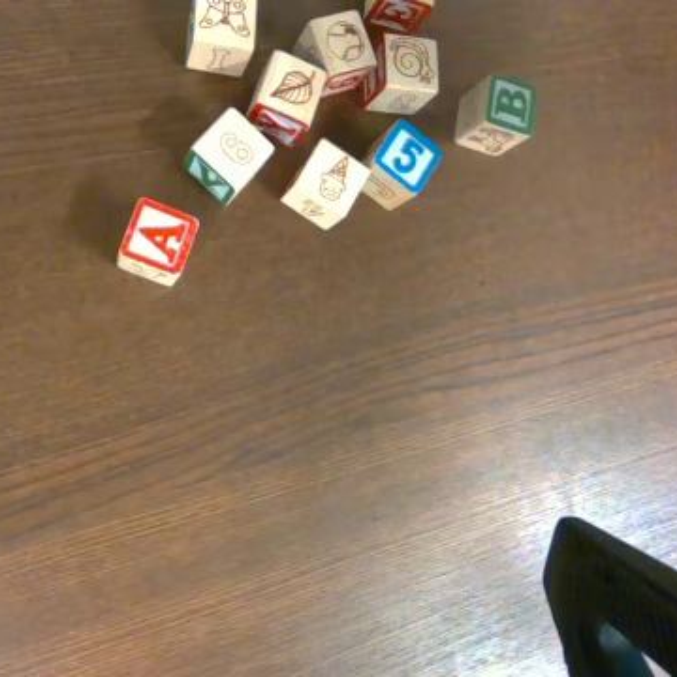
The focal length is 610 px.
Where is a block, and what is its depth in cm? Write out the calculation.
Position in the image: (495, 123)
Endpoints: (490, 153), (502, 78)
Size in pixels = √((502 − 490)² + (153 − 78)²) = 76 px
Physical size ≈ 4.0 cm
Depth = focal length × physical size / size in pixels = 610 × 4.0 / 76 = 32.1 cm
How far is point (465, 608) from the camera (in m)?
0.336
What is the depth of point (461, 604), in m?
0.335
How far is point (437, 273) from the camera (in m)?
0.347
